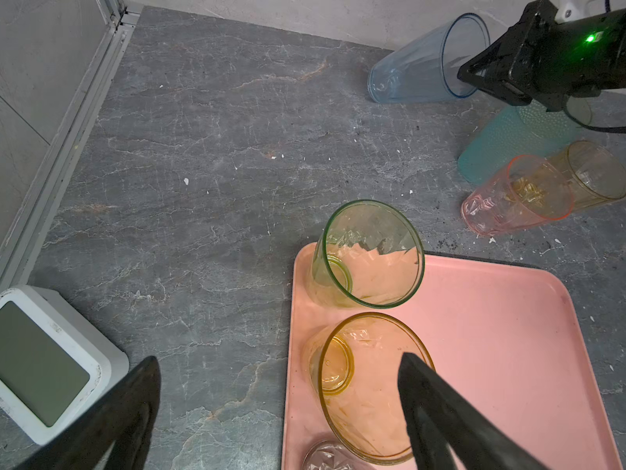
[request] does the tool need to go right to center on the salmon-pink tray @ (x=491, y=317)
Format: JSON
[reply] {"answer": true}
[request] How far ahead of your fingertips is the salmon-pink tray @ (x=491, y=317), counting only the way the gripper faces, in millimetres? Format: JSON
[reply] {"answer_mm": 192}
